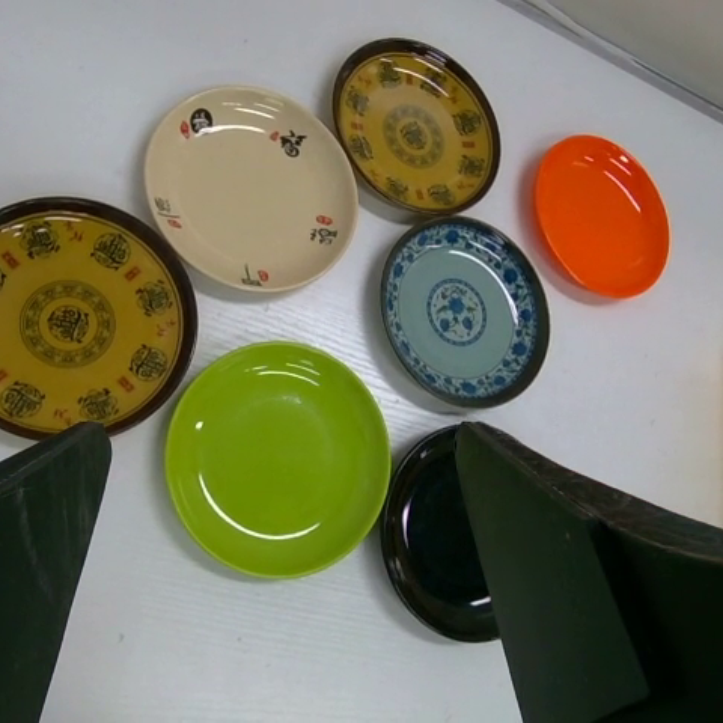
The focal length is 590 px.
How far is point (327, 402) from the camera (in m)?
0.407
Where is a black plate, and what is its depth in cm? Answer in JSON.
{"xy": [430, 553], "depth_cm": 41.0}
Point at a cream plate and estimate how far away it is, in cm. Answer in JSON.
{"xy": [253, 195], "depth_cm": 41.7}
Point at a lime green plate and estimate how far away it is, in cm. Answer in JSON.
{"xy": [276, 458], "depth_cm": 39.2}
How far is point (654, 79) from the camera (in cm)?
58.3
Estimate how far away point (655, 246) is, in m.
0.533
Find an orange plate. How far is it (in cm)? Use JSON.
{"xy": [601, 211], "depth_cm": 52.5}
